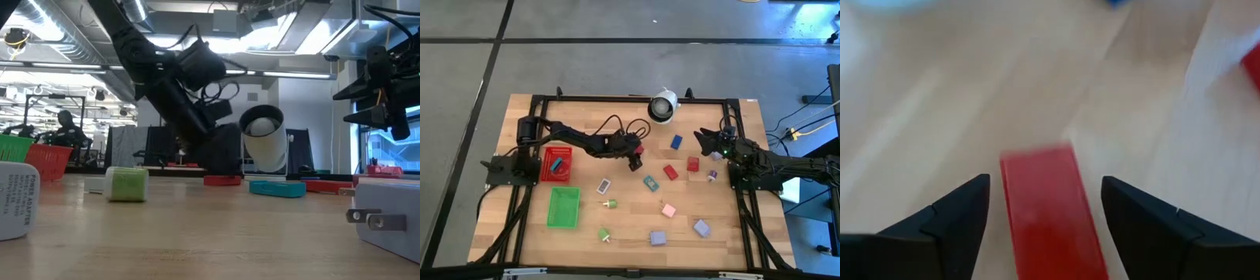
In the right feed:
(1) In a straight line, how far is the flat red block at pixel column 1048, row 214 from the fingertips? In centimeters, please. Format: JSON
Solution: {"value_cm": 1.2}
